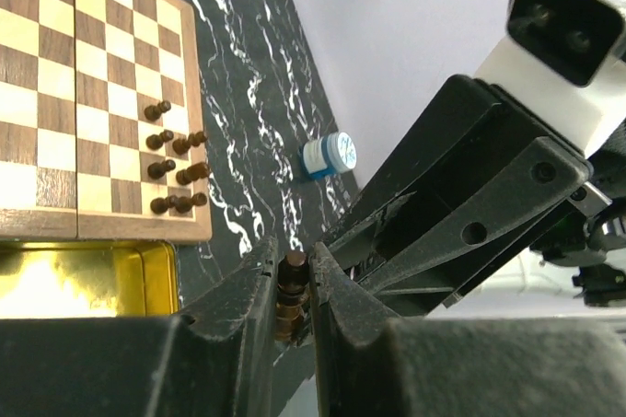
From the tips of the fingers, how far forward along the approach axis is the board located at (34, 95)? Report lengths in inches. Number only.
6.9
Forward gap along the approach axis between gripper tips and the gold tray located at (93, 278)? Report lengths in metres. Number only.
0.080
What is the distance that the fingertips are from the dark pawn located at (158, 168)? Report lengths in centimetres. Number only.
26.1
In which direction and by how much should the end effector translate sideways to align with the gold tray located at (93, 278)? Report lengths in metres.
0.171 left
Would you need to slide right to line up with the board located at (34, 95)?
No
